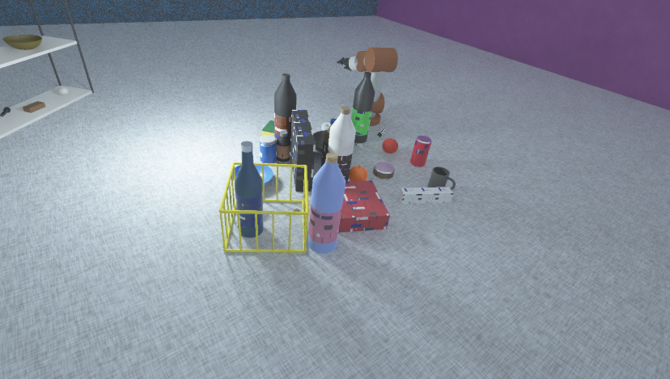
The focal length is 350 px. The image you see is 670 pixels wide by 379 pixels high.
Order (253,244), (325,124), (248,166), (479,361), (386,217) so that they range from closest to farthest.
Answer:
(479,361), (248,166), (253,244), (386,217), (325,124)

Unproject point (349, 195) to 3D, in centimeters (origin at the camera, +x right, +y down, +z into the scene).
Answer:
(4.7, 2.2, 119.1)

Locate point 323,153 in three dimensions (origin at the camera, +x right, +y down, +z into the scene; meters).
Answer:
(-0.046, -0.141, 1.370)

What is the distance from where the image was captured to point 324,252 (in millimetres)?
1045

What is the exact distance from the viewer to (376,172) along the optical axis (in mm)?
1400

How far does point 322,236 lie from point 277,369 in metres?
0.365

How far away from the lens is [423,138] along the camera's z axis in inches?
57.70

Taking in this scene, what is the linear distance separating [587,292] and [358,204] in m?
0.720

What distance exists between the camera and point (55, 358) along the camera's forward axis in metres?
0.731

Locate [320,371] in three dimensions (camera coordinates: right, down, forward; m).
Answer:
(-0.031, 0.394, 0.764)

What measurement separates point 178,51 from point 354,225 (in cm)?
206.0

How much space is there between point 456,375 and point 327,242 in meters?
0.459

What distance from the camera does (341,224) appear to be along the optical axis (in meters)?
1.107

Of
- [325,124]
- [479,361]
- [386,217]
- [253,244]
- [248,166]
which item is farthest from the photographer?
[325,124]

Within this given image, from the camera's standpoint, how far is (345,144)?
118.8cm

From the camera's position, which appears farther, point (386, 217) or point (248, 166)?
point (386, 217)

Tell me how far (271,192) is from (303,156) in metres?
0.185

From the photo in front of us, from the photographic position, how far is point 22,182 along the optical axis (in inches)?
46.01

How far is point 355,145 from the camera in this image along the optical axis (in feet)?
5.281

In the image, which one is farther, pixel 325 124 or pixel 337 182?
pixel 325 124

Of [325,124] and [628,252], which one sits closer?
[628,252]

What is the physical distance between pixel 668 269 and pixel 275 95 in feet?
4.867

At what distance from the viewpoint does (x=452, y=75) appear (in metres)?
2.676
